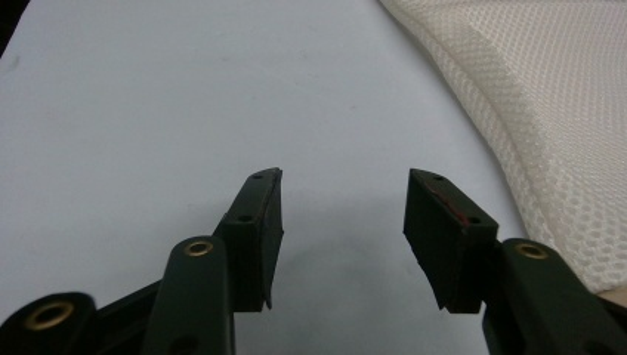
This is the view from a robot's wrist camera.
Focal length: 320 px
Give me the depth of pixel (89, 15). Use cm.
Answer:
20.7 centimeters
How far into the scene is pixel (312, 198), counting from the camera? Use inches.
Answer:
5.3 inches
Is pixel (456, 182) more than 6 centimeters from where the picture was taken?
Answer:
yes
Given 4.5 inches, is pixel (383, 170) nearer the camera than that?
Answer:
no
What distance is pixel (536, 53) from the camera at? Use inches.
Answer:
7.2 inches
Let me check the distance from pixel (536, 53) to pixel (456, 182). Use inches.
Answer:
4.1 inches
